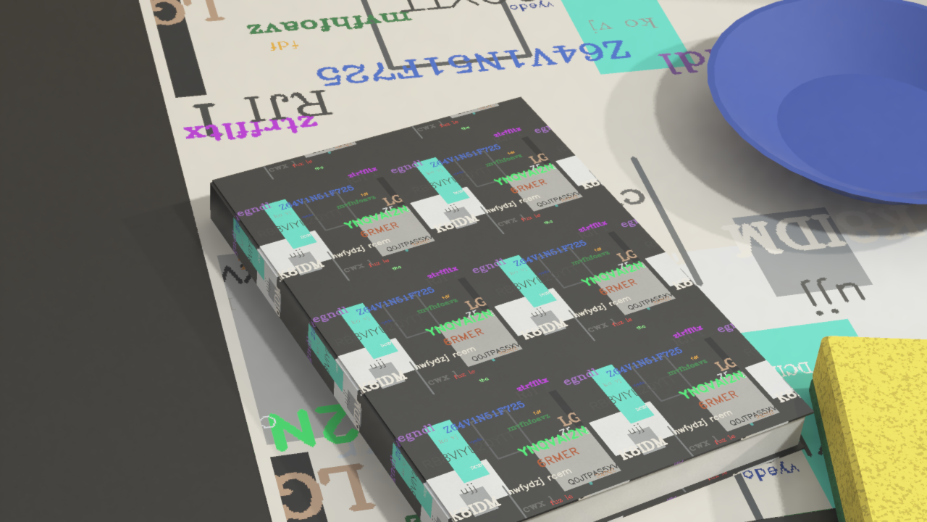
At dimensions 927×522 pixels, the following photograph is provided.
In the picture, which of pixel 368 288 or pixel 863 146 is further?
pixel 863 146

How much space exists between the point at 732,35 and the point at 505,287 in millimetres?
194

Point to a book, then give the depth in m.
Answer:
(503, 323), 0.717 m

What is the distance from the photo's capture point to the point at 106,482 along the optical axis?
67.0 cm

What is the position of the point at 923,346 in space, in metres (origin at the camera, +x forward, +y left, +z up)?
(0.710, -0.163, -0.030)

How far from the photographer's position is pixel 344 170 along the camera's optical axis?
2.552ft

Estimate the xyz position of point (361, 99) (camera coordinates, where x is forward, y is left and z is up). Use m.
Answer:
(0.845, 0.043, 0.068)

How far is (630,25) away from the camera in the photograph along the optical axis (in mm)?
903

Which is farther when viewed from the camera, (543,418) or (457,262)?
(457,262)

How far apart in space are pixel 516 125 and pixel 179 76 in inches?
5.86

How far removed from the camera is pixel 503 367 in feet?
2.294

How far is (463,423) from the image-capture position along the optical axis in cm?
67.7

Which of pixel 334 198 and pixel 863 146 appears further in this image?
pixel 863 146

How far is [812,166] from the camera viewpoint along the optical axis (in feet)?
2.709

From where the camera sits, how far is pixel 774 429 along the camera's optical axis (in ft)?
2.271

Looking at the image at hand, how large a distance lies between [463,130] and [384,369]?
14.4 centimetres

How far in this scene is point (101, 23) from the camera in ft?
2.871

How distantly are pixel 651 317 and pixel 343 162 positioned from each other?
140 millimetres
